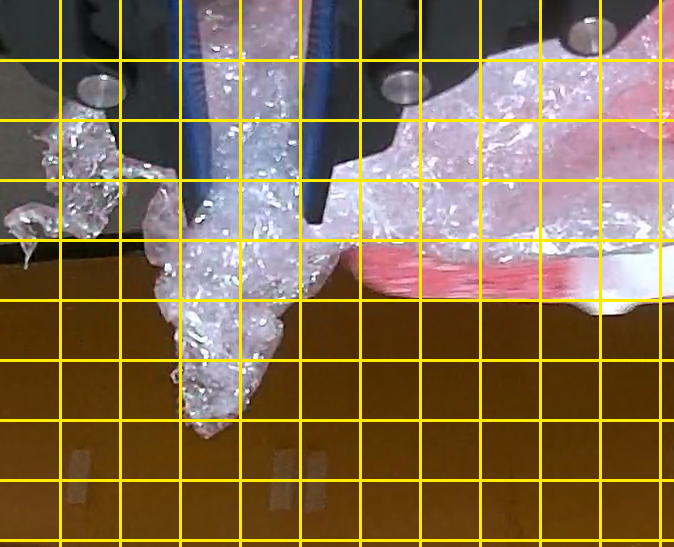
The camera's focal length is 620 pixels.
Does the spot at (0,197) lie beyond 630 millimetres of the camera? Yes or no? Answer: Yes.
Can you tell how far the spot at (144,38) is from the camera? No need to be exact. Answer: I'd estimate 72 millimetres.
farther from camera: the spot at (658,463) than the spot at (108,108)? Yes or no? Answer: Yes.
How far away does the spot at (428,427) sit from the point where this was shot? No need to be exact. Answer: The depth is 1047 millimetres.
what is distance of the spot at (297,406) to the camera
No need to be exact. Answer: Approximately 1074 millimetres.
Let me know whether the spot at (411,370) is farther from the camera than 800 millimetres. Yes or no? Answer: Yes.
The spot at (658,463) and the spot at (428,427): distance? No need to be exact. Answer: It comes to 454 millimetres.
